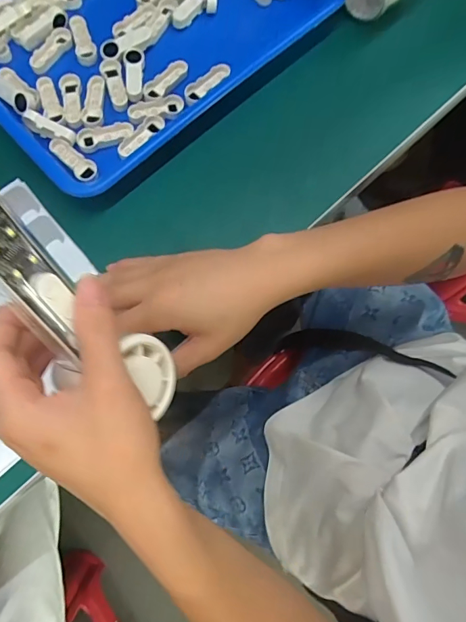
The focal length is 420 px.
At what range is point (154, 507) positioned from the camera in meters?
0.20

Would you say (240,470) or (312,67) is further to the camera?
(240,470)

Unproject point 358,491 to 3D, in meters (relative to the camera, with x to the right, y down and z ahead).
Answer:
(0.120, 0.178, 0.414)

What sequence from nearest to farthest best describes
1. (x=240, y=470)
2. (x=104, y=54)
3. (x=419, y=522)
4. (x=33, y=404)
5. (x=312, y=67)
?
(x=33, y=404) < (x=419, y=522) < (x=104, y=54) < (x=312, y=67) < (x=240, y=470)

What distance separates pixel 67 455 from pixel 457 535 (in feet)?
0.88

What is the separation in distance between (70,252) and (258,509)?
357 millimetres

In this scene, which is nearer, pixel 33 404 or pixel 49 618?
pixel 33 404

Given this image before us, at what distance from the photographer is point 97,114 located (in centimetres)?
38.3

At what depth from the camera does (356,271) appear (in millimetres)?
333

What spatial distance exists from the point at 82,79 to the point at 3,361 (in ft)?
1.00

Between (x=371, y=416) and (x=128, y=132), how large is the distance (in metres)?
0.36

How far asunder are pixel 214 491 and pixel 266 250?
33.8 centimetres

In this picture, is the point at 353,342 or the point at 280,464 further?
the point at 353,342

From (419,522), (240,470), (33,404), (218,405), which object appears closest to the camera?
(33,404)

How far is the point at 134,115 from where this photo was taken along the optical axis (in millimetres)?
388

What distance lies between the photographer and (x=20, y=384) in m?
0.20

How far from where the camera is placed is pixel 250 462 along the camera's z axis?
50.1cm

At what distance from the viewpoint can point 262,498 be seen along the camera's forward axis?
0.48m

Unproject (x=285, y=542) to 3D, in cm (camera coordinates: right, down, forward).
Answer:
(5.6, 26.0, 45.8)

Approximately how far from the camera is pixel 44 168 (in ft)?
1.13

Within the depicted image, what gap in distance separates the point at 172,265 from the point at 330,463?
27.2 centimetres

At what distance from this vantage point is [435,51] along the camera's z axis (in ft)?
1.55

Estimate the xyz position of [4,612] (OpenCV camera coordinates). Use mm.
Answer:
(-267, 353, 434)
